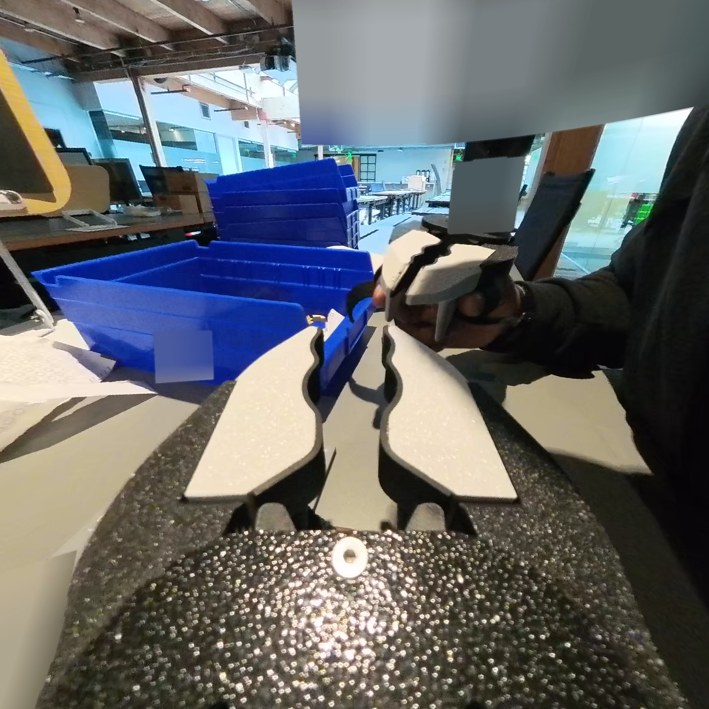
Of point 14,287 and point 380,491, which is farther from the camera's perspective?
point 14,287

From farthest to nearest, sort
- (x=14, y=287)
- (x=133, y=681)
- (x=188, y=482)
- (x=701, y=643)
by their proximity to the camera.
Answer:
(x=14, y=287)
(x=701, y=643)
(x=188, y=482)
(x=133, y=681)

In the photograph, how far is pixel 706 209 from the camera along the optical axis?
0.20 metres

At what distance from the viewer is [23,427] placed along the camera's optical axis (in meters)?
0.23

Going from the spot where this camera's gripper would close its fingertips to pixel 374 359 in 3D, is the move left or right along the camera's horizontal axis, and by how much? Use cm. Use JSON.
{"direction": "right", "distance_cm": 2.5}

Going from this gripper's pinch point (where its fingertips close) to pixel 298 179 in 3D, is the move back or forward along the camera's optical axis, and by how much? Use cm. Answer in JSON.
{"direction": "forward", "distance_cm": 43.9}

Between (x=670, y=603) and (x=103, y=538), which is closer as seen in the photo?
(x=103, y=538)

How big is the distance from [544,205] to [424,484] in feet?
3.65

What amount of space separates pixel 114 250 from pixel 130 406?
1.81 metres

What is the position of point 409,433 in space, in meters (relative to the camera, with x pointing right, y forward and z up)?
(0.014, 0.076, -0.020)

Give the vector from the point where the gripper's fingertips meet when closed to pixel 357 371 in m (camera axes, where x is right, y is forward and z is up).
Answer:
(0.004, 0.185, -0.029)

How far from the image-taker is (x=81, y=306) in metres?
0.29

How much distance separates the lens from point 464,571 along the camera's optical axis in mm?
47

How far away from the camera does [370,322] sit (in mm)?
447

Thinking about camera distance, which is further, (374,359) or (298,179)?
(298,179)

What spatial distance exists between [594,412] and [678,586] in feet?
0.48

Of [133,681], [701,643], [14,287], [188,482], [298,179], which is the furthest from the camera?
[14,287]

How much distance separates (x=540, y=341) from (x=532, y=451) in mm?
300

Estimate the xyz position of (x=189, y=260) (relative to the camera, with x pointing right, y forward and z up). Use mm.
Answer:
(-247, 444, 140)

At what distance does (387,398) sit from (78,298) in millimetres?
330

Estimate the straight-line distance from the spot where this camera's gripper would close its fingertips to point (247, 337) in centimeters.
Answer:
13.8

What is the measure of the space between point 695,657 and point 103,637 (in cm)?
22.6

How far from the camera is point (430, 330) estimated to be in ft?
0.83

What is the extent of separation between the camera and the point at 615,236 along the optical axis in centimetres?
370.3

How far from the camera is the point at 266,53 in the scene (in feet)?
15.43

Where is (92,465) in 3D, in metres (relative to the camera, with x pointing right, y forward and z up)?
(-0.189, 0.215, -0.080)

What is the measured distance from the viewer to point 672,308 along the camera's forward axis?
0.742 ft
